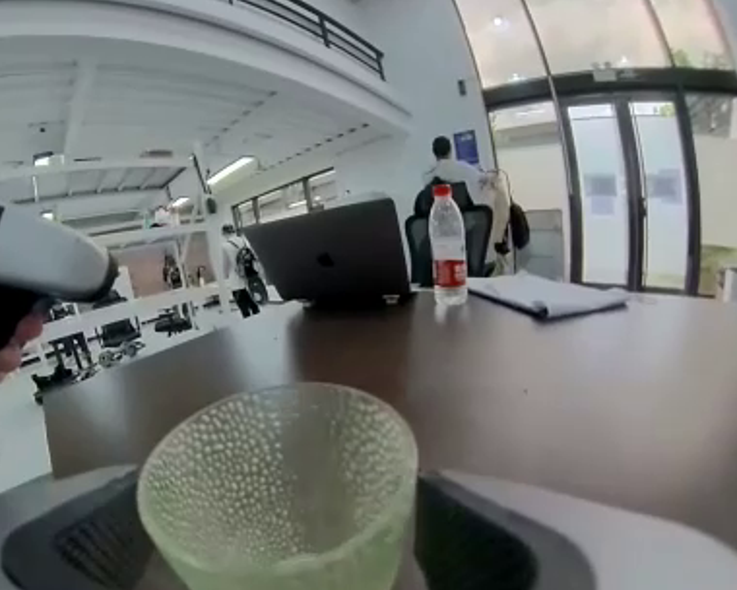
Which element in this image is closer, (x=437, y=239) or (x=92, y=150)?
(x=437, y=239)

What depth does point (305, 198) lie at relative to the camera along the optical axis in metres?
4.969

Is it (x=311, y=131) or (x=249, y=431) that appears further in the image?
(x=311, y=131)

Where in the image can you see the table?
(629,387)

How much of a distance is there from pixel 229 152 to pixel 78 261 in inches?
180.90

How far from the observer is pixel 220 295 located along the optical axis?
5.596 feet

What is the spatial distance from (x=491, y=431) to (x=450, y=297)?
0.386m

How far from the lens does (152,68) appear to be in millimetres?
1615

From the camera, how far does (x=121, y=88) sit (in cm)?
162.1

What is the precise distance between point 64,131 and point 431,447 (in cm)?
368.1

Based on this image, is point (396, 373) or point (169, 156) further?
point (169, 156)

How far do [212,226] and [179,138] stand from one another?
2314 mm

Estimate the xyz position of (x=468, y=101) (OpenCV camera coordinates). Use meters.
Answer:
(1.364, -2.420, 3.511)

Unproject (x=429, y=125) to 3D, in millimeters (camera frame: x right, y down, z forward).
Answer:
(891, -2238, 3785)

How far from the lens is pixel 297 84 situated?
7.342 ft

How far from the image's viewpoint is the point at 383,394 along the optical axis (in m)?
0.277

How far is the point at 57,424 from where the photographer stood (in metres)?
0.194

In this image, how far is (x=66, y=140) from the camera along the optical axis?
1.615 metres

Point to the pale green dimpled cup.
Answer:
(280, 532)
